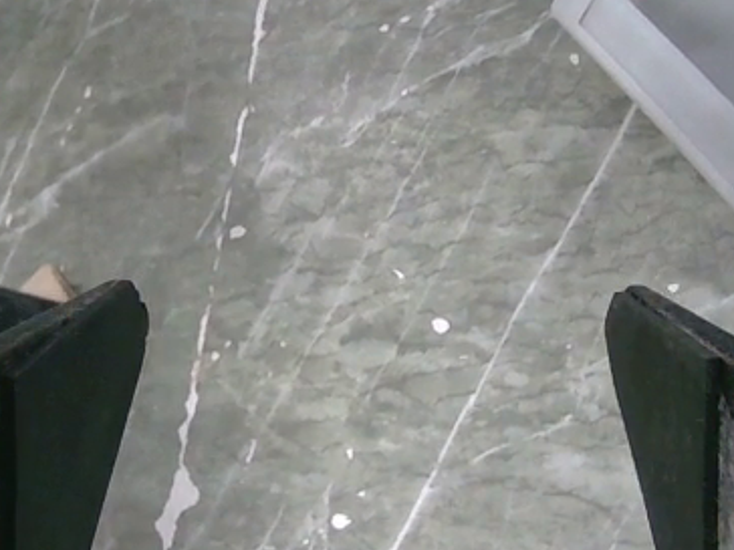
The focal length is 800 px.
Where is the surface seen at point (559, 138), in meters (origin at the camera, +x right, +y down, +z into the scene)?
(0.084, -0.060, 0.338)

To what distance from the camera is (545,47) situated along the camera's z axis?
1.132 ft

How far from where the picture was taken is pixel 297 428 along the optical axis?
0.365 meters

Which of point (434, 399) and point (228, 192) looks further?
point (228, 192)

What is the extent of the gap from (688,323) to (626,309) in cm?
1.7

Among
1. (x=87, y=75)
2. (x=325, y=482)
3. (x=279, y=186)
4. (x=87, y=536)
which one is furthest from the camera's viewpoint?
(x=87, y=75)

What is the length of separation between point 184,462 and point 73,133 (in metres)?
0.188

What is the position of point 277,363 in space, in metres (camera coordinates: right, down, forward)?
(-0.041, 0.040, 0.373)

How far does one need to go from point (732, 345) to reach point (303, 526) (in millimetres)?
282

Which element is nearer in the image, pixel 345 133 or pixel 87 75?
pixel 345 133

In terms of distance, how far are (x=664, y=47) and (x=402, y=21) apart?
135mm

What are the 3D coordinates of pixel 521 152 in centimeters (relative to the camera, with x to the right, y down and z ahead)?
(6.8, -5.4, 34.4)

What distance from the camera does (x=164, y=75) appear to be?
0.418 meters

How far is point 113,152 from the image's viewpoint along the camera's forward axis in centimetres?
42.4

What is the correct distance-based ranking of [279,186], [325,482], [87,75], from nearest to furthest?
[325,482] < [279,186] < [87,75]

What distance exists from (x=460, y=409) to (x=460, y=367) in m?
0.018

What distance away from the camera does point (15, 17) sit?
46.3cm

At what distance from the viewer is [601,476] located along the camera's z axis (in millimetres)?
316

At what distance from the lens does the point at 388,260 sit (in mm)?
359

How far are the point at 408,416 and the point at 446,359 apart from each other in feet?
0.097

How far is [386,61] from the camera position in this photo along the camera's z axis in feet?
1.222

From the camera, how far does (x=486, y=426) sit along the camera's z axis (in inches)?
13.19

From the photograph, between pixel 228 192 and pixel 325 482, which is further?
pixel 228 192
